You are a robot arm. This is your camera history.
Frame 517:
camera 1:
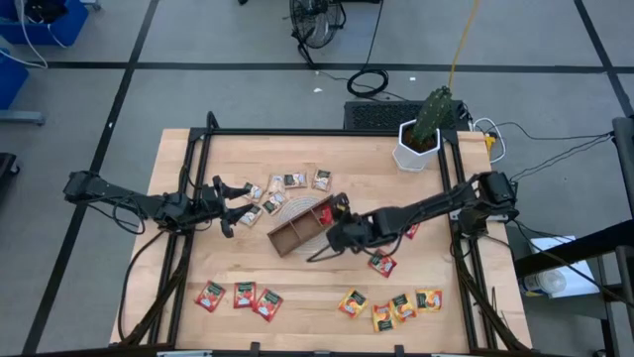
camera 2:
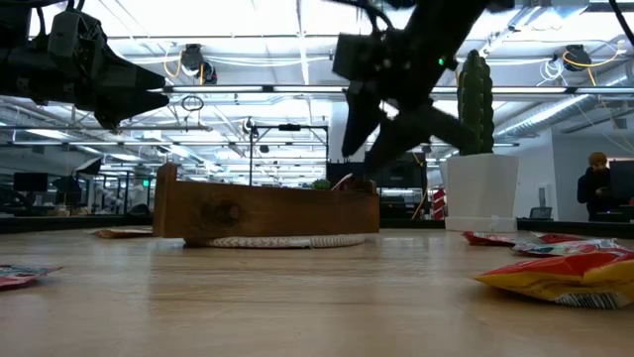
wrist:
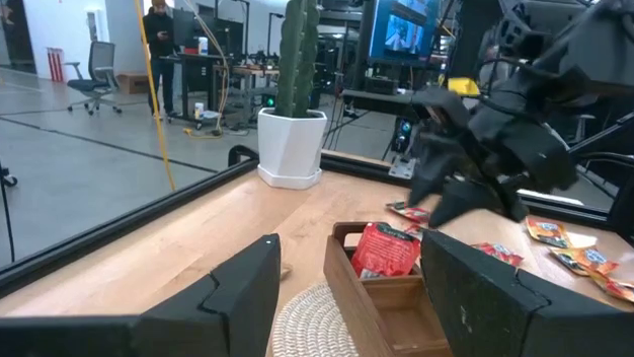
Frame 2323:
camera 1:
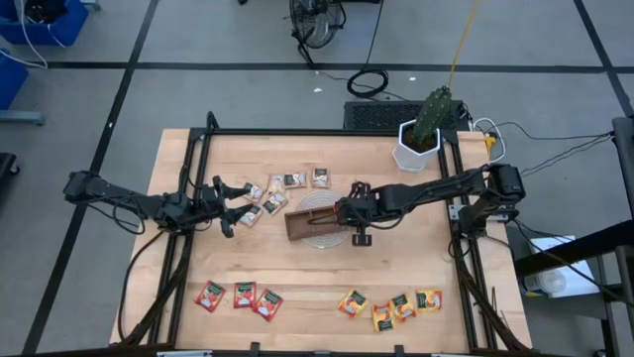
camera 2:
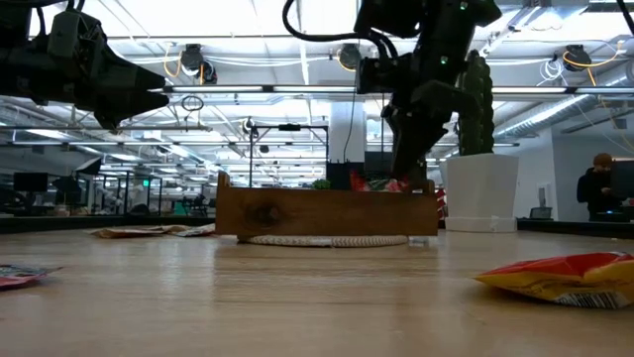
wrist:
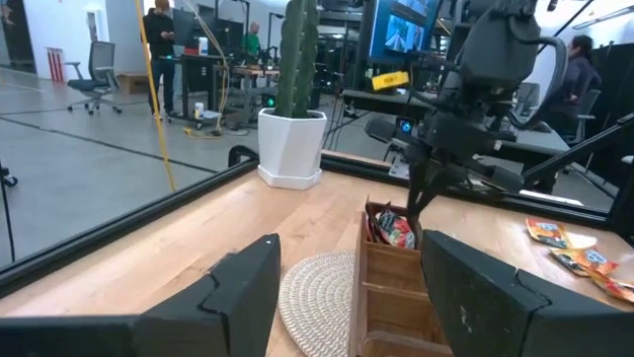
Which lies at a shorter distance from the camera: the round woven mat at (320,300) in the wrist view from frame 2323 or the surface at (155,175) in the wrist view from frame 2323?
The round woven mat at (320,300) in the wrist view from frame 2323
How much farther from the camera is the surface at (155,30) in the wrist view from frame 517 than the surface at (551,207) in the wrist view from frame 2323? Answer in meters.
3.03 m
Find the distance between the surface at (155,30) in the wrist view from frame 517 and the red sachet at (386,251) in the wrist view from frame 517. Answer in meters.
~4.22 m
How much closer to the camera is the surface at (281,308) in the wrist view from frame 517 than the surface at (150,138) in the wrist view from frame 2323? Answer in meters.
3.39 m
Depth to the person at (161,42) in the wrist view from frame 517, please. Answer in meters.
~3.75 m
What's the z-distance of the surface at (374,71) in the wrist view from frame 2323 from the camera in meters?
~1.23 m
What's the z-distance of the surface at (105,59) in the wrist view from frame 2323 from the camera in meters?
~4.59 m
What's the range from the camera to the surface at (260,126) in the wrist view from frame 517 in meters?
~0.62 m
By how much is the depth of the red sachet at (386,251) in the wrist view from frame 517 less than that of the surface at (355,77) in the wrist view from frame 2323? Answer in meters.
0.90 m
